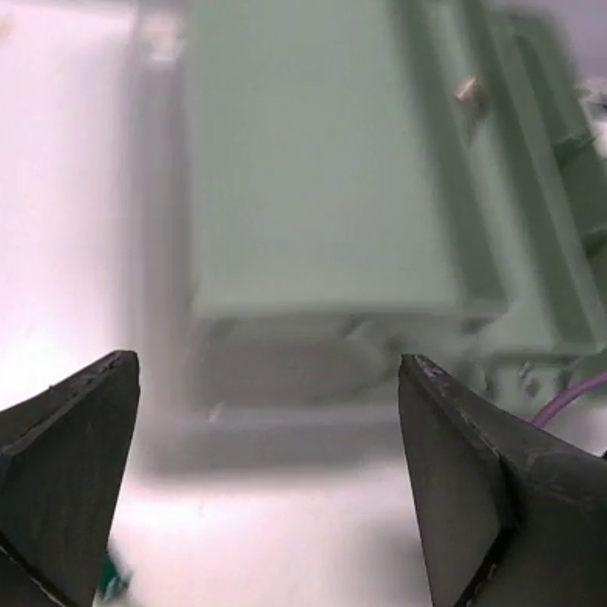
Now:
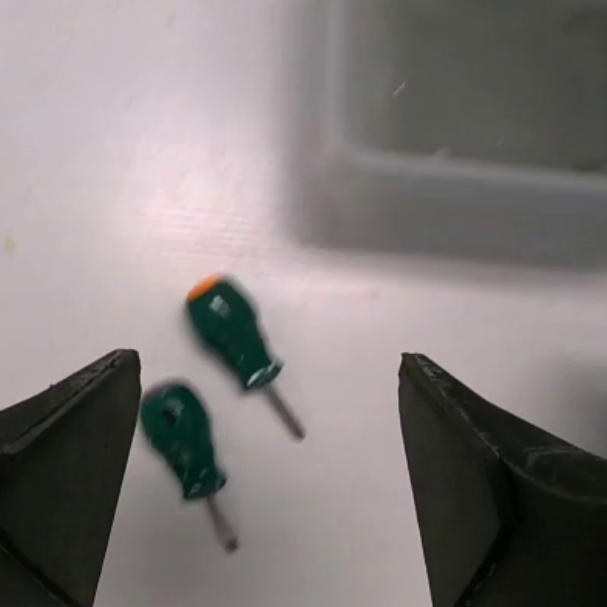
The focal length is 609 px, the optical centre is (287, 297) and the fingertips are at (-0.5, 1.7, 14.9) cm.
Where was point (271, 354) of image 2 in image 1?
[121, 569]
